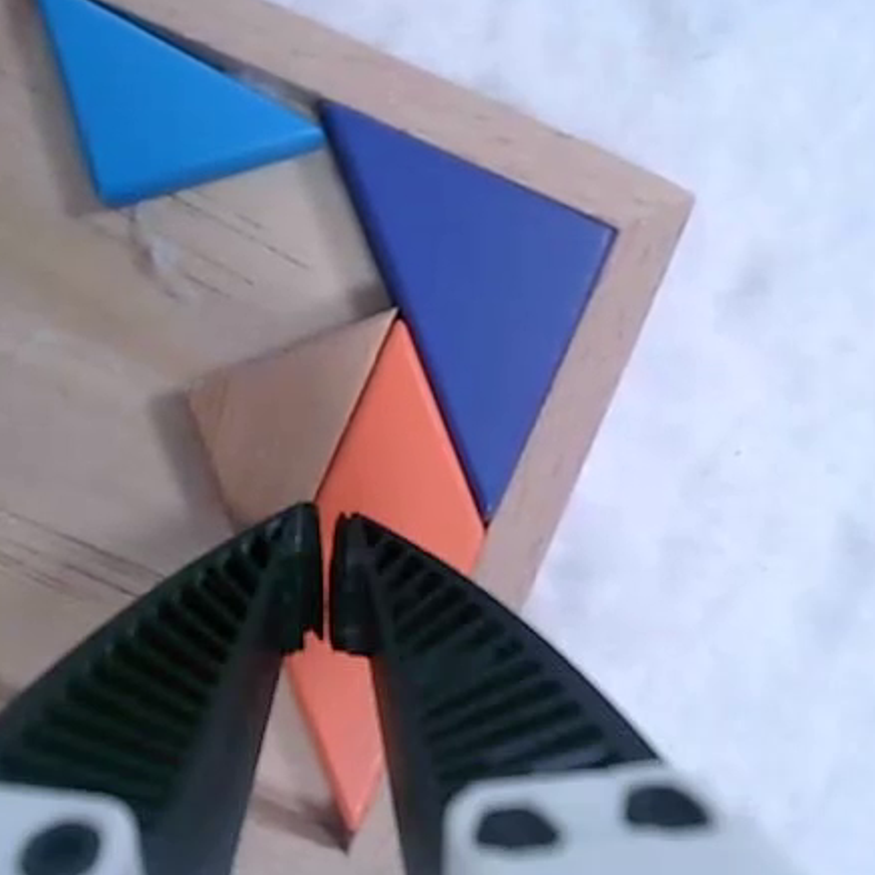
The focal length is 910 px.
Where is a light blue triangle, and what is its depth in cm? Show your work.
Position in the image: (151, 101)
Edge pixels: (100, 197), (181, 50)
Apparent span = √((181 - 100)² + (197 - 50)²) = 168 px
Real span ≈ 2.5 cm
Distance = focal length · real span / apparent span = 910 · 2.5 / 168 = 13.5 cm
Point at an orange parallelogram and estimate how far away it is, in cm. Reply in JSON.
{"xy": [394, 458], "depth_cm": 13.6}
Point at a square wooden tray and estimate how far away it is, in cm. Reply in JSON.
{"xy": [506, 141], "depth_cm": 13.7}
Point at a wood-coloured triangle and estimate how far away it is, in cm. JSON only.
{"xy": [275, 422], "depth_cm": 13.4}
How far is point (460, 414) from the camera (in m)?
0.136
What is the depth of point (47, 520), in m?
0.140
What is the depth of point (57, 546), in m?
0.140
